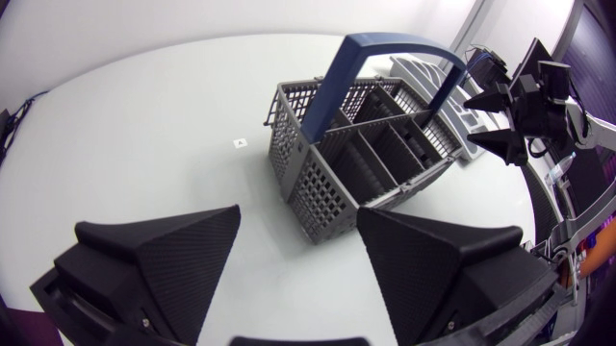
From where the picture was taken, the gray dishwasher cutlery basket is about 9.1 in away.
